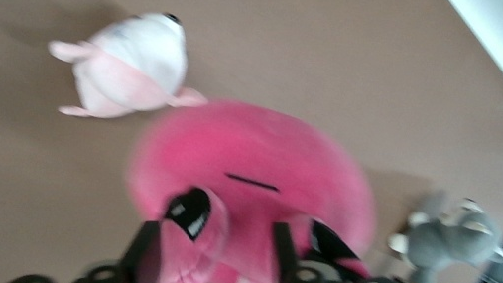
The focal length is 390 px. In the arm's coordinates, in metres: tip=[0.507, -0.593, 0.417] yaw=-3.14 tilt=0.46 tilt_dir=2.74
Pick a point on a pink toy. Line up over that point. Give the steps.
Pink toy: at (223, 169)
Going straight down, the gripper lands at: (207, 244)
Offset right in the picture ≈ 0.025 m
Offset up in the picture ≈ 0.016 m
Picture right, in the arm's axes = (cos(yaw), sin(yaw)) = (cos(-3.14), sin(-3.14)) = (-1.000, -0.002)
Picture up, in the arm's axes = (-sin(yaw), cos(yaw)) = (0.002, -1.000)
Move = offset right × picture right + offset up × picture up = 0.025 × (-1.000, -0.002) + 0.016 × (0.002, -1.000) = (-0.025, -0.016) m
Target = tip + move = (0.507, -0.593) + (-0.025, -0.016) = (0.482, -0.609) m
Distance to move = √((-0.025)² + (-0.016)²) = 0.030 m
Already lined up (within 0.02 m)? 0.030 ≥ 0.02, so no
